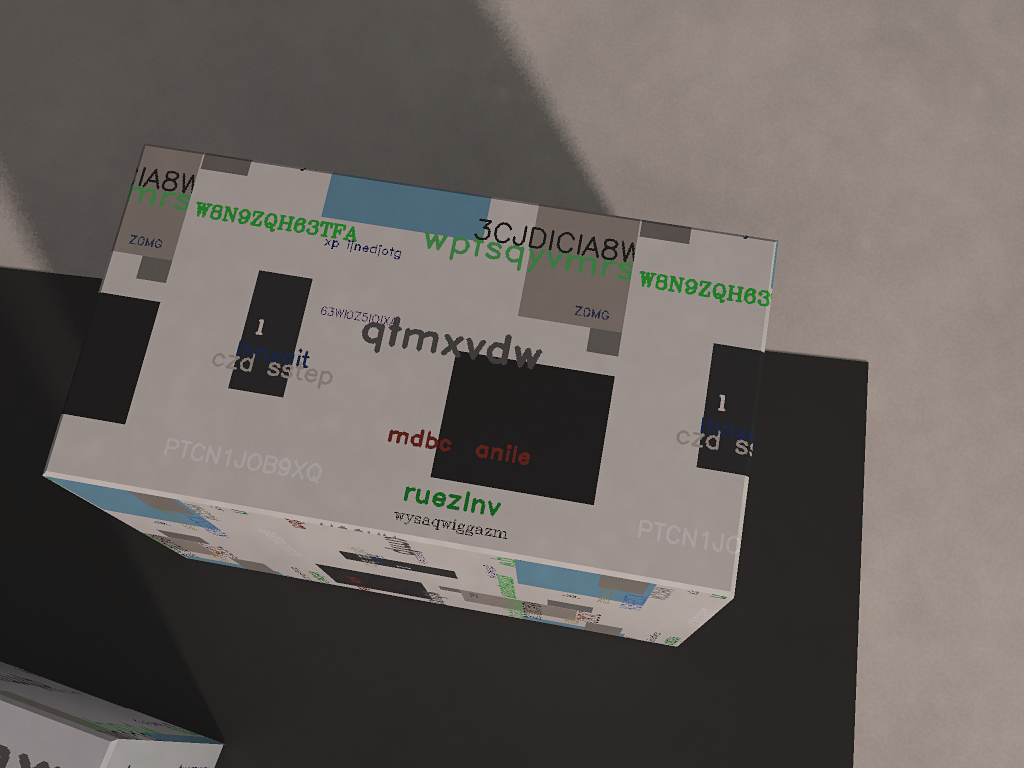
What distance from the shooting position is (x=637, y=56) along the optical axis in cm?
33.1

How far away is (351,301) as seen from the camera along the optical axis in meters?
0.21

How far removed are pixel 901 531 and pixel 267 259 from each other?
16.8 cm

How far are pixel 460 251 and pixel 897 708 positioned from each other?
153 millimetres

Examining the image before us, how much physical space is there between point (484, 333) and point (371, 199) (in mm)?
34

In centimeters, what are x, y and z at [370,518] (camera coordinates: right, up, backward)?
(-2.4, -2.3, -20.2)

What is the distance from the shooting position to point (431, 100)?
1.079 ft

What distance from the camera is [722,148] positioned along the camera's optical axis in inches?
12.68

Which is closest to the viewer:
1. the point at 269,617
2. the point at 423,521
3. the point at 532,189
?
the point at 423,521

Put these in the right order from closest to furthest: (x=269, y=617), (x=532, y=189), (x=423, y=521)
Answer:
(x=423, y=521) < (x=269, y=617) < (x=532, y=189)

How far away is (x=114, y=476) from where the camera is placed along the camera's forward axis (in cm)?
20.6

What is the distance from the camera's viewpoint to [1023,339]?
0.30m

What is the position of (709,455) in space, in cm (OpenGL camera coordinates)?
(3.4, -1.2, -20.4)

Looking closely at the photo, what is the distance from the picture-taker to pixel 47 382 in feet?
1.00

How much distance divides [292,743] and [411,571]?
6.8 centimetres

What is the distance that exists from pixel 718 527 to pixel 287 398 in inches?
3.06

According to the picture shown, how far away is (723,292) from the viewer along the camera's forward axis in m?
0.21

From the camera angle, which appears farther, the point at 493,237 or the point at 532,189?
the point at 532,189

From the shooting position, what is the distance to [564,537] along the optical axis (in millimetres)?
200

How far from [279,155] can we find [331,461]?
145 mm

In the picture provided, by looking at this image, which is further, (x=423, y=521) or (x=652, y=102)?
(x=652, y=102)

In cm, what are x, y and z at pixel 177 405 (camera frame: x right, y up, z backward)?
(-5.9, -0.4, -20.9)

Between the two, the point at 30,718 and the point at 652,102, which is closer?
the point at 30,718
